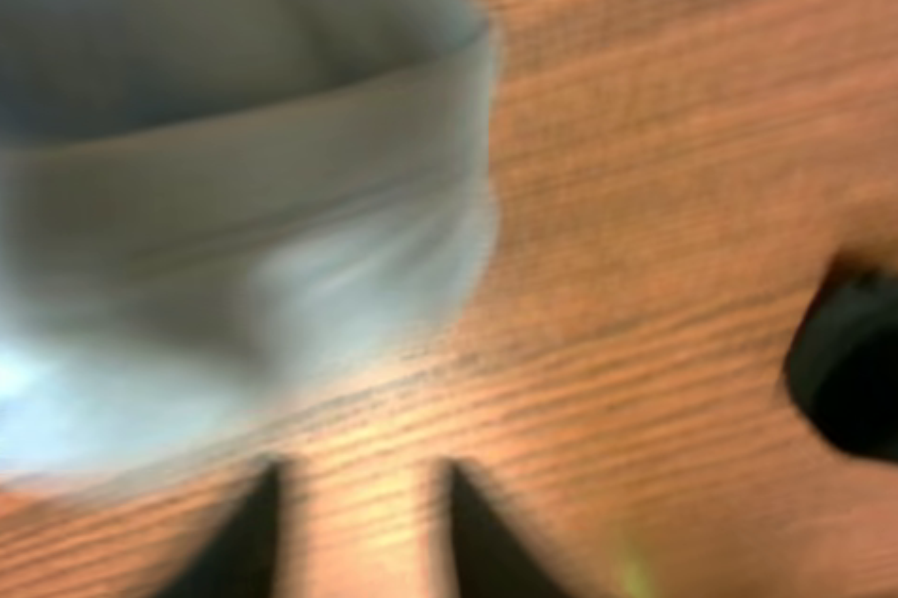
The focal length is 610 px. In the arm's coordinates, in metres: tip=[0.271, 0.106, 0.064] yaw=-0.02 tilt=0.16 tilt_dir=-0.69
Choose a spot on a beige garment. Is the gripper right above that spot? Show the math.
Beige garment: pixel (131, 208)
Where the gripper would land: (329, 260)
Error right in the picture ≈ -0.046 m
Error up in the picture ≈ 0.017 m
Picture right, in the arm's axes = (cos(yaw), sin(yaw)) = (cos(-0.02), sin(-0.02)) = (1.000, -0.020)
Picture up, in the arm's axes = (-sin(yaw), cos(yaw)) = (0.020, 1.000)
Move = error right · picture right + error up · picture up = -0.046 · (1.000, -0.020) + 0.017 · (0.020, 1.000) = (-0.046, 0.018) m
Goal = tip + move = (0.271, 0.106) + (-0.046, 0.018) = (0.225, 0.124) m
Distance to move = √((-0.046)² + 0.018²) = 0.049 m
Lined up (within 0.02 m)? 0.049 ≥ 0.02, so no
